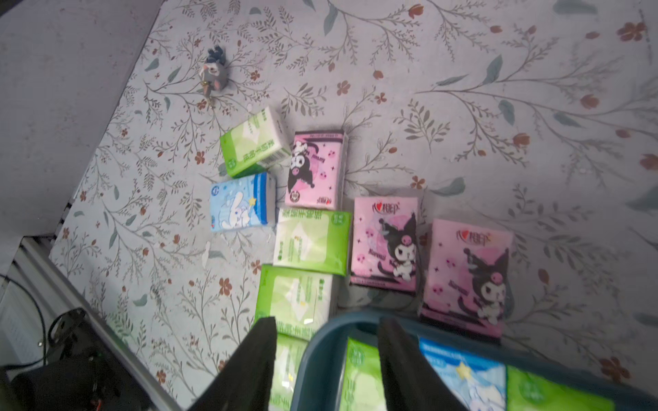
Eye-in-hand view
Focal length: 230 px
the green pack at (312,244) vs the blue pack at (243,199) gripper proximity	the green pack
wrist image vertical delta from the gripper's centerline to the small rabbit keychain	up 9.3cm
the small rabbit keychain depth value	29.6cm
side shift to align with the small rabbit keychain	left 14.7cm
